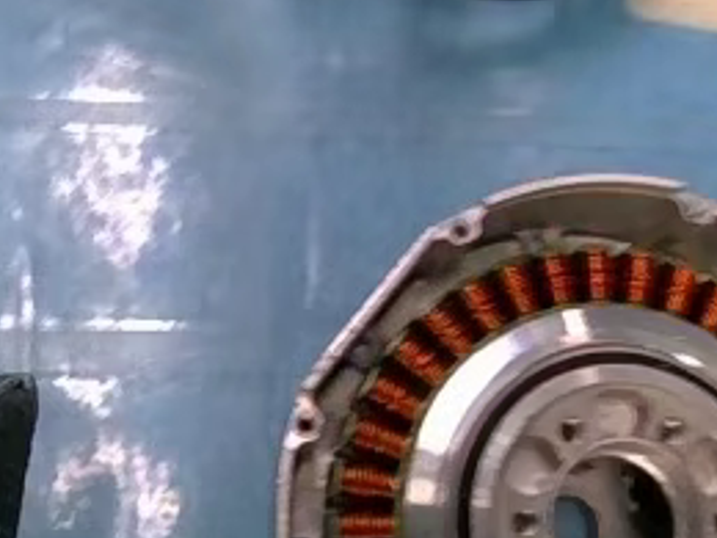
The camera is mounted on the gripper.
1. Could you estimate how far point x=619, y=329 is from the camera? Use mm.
It's 151 mm away.
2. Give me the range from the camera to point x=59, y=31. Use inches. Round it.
Maybe 7 in.
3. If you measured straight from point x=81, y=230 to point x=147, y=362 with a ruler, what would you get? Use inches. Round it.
Best guess: 1 in.
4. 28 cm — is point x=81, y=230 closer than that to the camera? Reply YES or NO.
YES
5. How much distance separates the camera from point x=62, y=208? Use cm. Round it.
I'd estimate 17 cm.
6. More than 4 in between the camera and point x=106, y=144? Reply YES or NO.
YES
